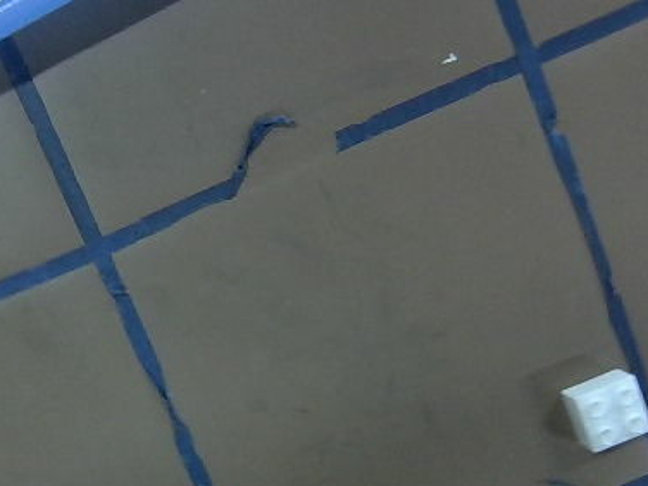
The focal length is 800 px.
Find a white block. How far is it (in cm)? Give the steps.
Position in the image: (609, 412)
Endpoints: (594, 377), (620, 443)
Size in the image = √((620 − 594)² + (443 − 377)²) = 71 px
True size ≈ 3.6 cm
Depth = focal length × true size / size in the image = 800 × 3.6 / 71 = 40.6 cm
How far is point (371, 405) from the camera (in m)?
0.43
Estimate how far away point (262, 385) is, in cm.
43.0
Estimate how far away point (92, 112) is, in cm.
40.9
